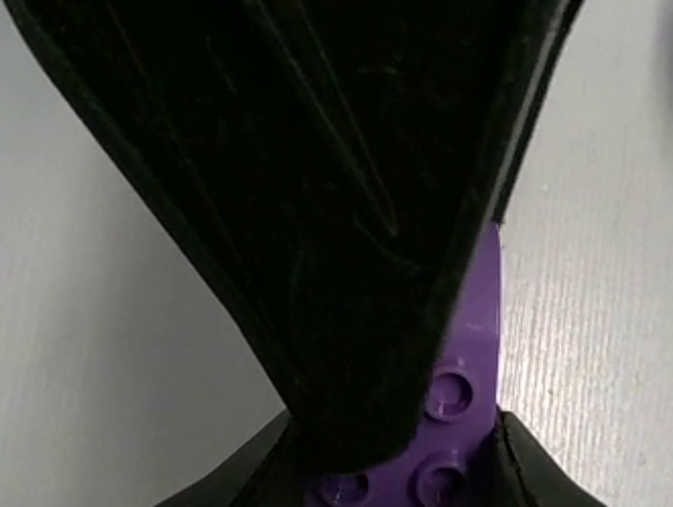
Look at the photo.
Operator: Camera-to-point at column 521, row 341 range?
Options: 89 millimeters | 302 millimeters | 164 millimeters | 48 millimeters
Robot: 302 millimeters
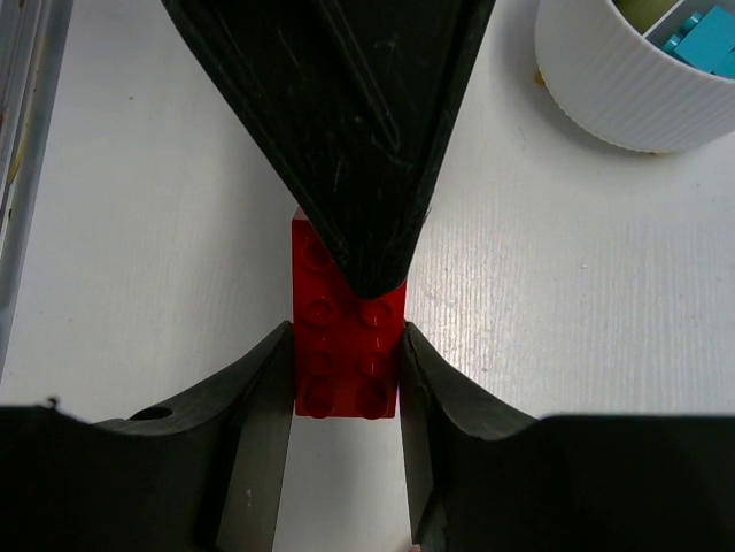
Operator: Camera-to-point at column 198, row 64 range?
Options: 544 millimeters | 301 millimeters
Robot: 301 millimeters
